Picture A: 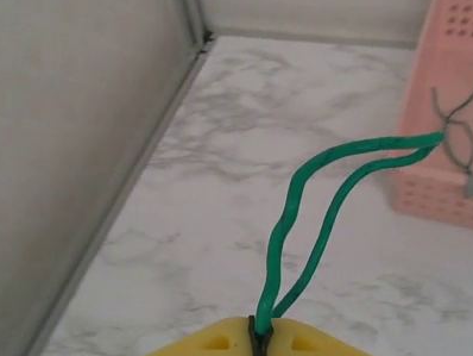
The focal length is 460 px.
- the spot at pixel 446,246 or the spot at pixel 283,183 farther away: spot at pixel 283,183
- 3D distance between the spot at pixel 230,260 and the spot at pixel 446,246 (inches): 8.0
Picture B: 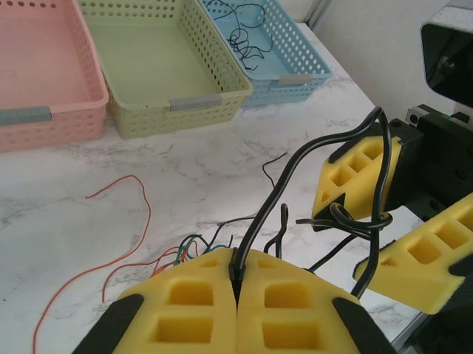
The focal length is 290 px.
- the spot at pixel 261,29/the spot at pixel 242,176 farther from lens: spot at pixel 261,29
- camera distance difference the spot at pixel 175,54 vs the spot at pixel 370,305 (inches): 5.3
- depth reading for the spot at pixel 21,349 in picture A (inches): 17.3
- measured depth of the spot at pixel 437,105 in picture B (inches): 26.0
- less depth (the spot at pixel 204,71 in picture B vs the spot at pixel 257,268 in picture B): spot at pixel 257,268 in picture B
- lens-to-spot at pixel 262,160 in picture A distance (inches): 20.6
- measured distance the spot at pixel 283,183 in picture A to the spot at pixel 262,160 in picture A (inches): 1.7
